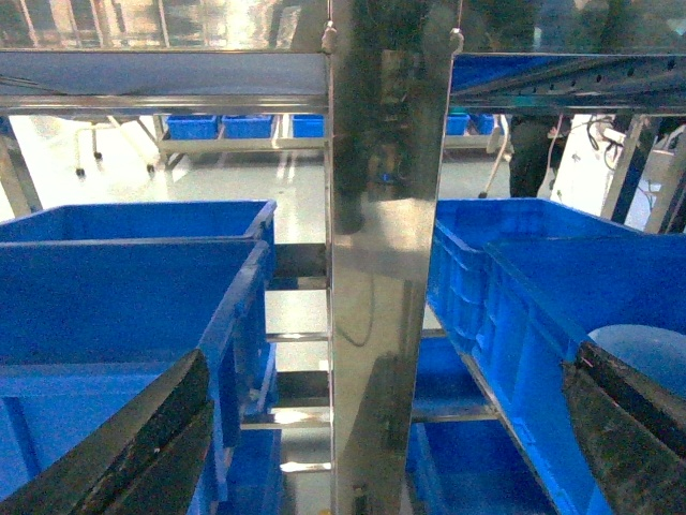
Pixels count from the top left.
Depth to the point at [346, 130], please. Measure in centimeters.
13.8 cm

Find the depth of the point at [408, 116]. Measure in centimeters.
13.7 cm

checking depth order, the point at [523, 355] or the point at [623, 171] nearer the camera?
the point at [523, 355]

Does the point at [601, 85] or the point at [393, 485] sit farther from the camera?
the point at [601, 85]

Is the point at [457, 341] less than 130 cm out from the lens? (Y/N)
Y

